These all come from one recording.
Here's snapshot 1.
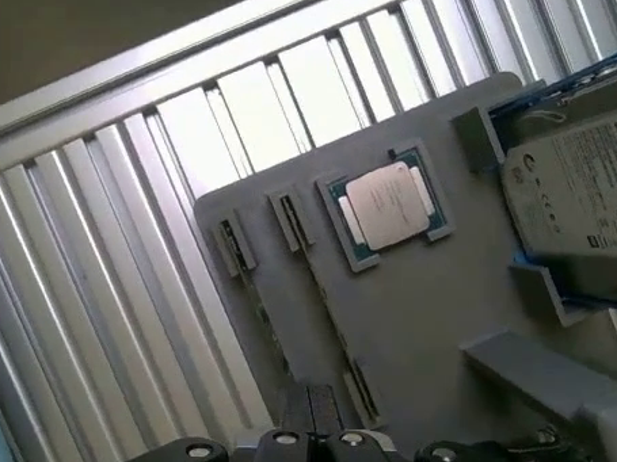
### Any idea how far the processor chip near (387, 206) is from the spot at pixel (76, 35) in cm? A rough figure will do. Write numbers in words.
one hundred five centimetres

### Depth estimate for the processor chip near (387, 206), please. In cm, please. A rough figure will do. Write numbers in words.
thirty-one centimetres

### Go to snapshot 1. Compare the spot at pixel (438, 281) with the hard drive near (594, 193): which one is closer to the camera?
the hard drive near (594, 193)

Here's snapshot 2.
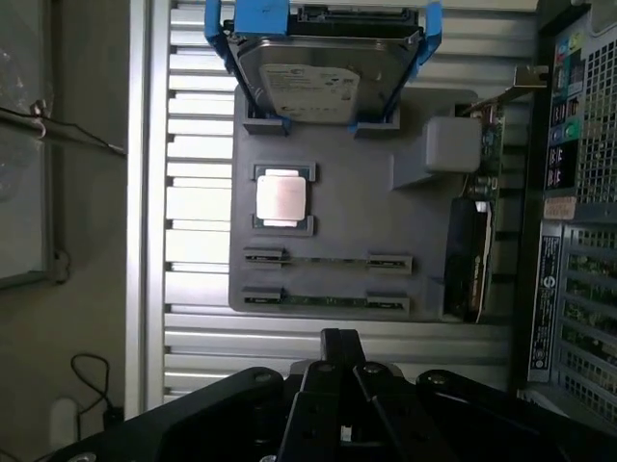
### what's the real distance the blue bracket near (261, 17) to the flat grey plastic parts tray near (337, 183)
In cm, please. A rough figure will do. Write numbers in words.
seventeen centimetres

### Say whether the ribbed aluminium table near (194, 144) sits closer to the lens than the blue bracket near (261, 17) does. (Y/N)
N

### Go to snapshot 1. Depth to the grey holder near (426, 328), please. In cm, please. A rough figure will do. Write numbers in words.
thirty-two centimetres

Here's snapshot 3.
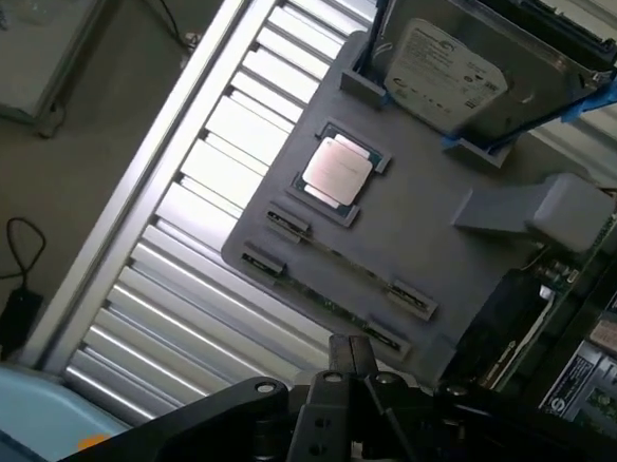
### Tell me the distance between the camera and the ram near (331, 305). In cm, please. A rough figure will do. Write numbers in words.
thirty-three centimetres

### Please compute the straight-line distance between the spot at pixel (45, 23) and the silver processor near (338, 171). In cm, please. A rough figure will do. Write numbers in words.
one hundred nine centimetres

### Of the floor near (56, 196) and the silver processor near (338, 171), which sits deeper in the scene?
the floor

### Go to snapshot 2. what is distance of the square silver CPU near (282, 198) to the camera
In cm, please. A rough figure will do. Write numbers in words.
thirty-three centimetres

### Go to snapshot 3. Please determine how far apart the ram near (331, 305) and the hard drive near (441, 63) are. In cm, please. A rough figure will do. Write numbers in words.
nineteen centimetres

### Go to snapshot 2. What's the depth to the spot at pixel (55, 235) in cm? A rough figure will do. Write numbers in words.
one hundred twenty centimetres

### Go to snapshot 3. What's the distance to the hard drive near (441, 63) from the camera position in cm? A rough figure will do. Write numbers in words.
twenty-two centimetres

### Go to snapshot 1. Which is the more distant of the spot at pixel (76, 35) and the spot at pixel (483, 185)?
the spot at pixel (76, 35)

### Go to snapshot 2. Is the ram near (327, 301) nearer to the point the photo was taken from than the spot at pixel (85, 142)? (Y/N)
Y

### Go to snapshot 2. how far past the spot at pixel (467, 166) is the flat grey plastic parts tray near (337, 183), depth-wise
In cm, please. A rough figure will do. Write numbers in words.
fourteen centimetres

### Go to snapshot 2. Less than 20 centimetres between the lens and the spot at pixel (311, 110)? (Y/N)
N

